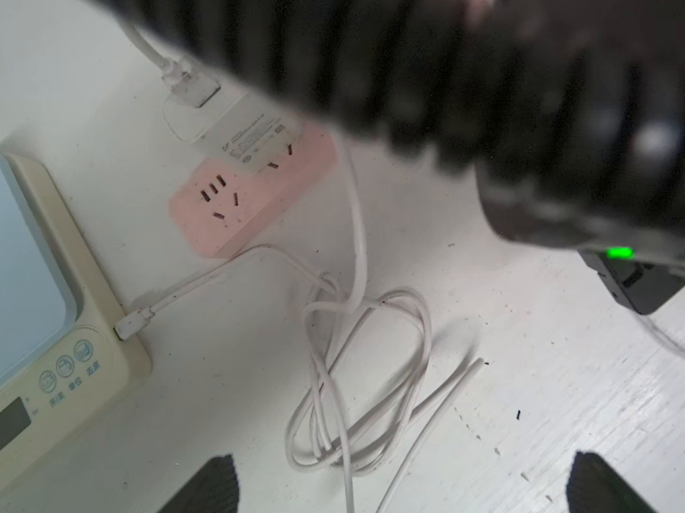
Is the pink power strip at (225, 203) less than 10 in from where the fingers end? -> yep
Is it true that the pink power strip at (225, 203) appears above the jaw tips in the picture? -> yep
